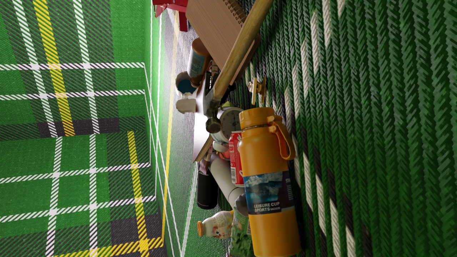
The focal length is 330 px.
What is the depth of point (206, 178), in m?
0.89
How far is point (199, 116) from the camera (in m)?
0.82
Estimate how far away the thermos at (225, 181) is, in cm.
76.4
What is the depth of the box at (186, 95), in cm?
100.9
